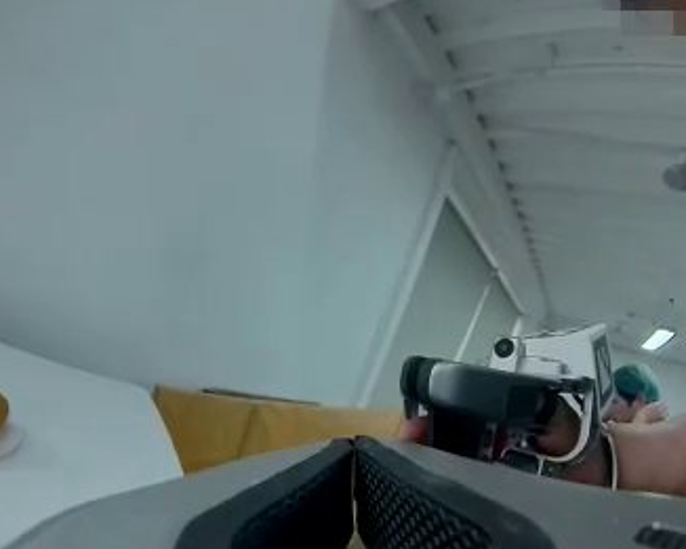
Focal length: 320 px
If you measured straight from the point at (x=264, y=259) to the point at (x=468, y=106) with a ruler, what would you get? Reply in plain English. The distance from the point at (x=264, y=259) to the point at (x=468, y=106) is 6.0 feet.
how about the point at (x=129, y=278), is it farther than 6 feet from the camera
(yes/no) no
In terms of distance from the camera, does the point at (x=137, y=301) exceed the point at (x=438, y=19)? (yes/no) no
